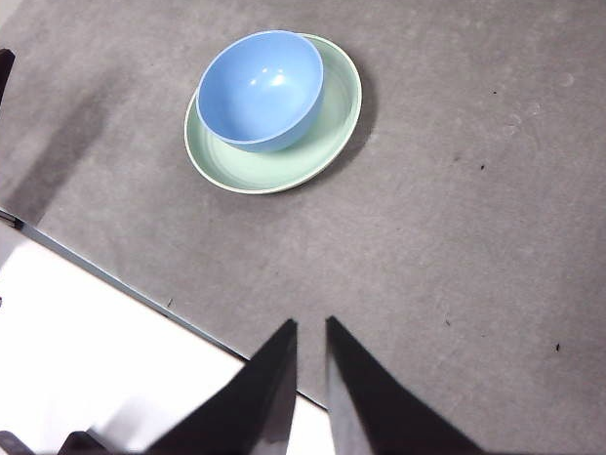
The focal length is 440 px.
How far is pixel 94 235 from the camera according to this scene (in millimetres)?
500

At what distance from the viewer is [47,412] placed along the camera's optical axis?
1.415 feet

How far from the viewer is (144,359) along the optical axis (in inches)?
16.69

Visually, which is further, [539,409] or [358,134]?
[358,134]

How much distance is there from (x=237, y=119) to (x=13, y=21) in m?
0.491

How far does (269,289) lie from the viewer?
0.419 metres

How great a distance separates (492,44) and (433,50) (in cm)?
5.8

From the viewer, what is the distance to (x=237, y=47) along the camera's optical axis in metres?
0.467

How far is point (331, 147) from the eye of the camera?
44.7cm

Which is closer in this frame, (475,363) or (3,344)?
(475,363)

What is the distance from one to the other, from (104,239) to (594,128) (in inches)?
19.74

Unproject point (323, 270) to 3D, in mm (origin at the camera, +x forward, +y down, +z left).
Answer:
(410, 41, -19)

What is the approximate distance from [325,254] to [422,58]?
236mm

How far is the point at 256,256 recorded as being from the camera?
17.14 inches

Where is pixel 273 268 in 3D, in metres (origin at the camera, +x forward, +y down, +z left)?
(0.425, 0.040, 0.028)

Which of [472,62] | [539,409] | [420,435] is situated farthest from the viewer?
[472,62]

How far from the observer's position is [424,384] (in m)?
0.354

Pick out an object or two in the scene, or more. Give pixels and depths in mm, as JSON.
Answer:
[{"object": "bowl", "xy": [261, 90], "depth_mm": 490}, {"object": "plate", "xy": [336, 116], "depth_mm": 456}]
